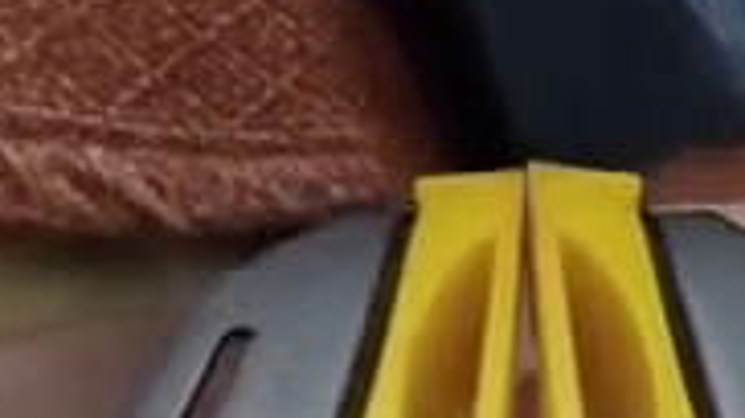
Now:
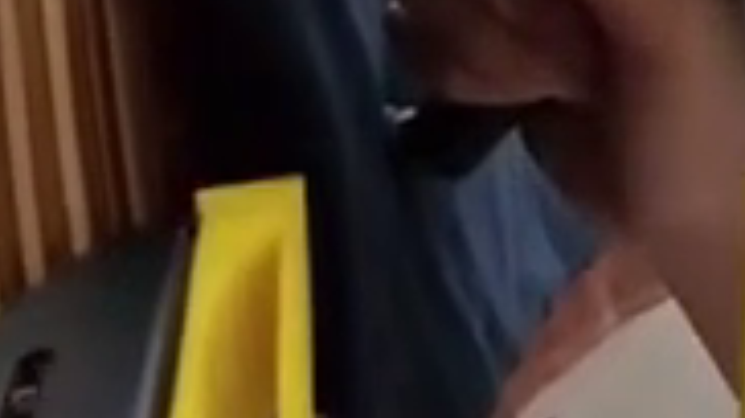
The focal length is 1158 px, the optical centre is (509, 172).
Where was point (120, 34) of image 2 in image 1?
out of view
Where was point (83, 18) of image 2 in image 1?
out of view
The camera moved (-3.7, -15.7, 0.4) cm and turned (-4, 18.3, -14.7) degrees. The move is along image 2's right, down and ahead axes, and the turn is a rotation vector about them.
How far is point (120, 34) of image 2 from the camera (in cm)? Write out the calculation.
In image 1: out of view, so can't triangulate
Depth: about 26.5 cm
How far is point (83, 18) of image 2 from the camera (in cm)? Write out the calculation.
In image 1: out of view, so can't triangulate
Depth: about 24.5 cm
